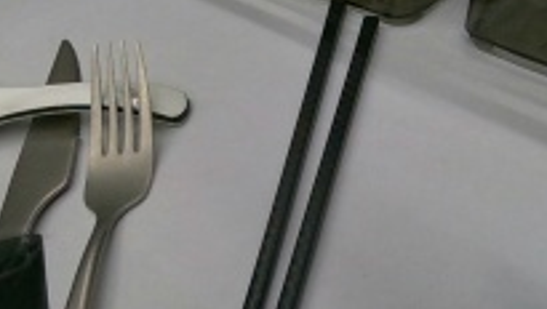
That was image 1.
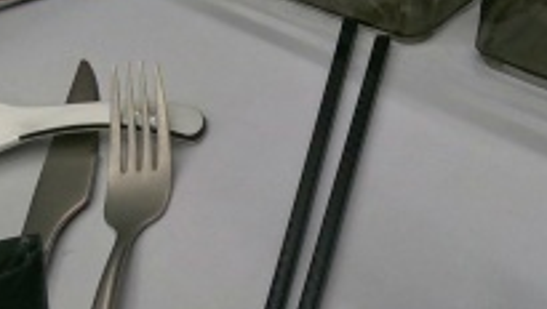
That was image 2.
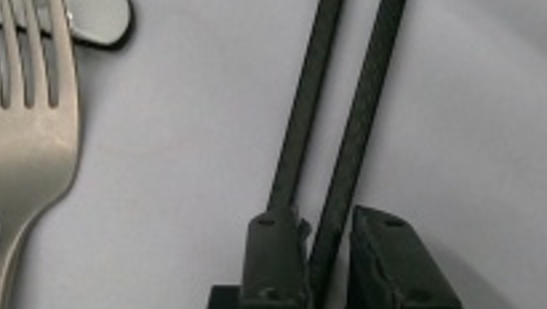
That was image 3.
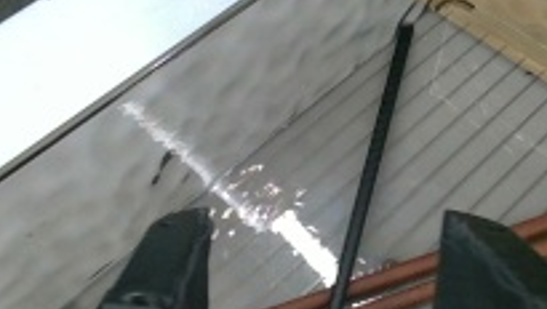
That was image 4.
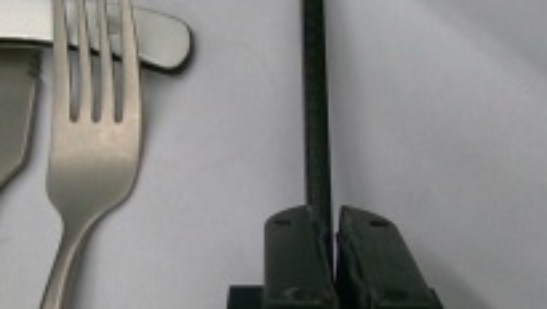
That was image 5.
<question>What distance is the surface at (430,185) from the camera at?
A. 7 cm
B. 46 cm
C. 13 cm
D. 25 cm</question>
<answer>C.</answer>
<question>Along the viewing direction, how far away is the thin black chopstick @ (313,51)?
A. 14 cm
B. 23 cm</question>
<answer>A.</answer>
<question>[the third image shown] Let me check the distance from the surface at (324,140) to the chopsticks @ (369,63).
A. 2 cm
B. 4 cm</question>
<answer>A.</answer>
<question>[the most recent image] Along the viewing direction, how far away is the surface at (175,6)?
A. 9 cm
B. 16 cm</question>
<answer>B.</answer>
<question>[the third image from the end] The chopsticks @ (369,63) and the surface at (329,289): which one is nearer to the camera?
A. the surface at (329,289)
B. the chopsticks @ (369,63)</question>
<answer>A.</answer>
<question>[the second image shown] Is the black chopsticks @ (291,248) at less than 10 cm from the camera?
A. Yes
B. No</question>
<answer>B.</answer>
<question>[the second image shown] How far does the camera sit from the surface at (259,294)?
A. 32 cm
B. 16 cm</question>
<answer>B.</answer>
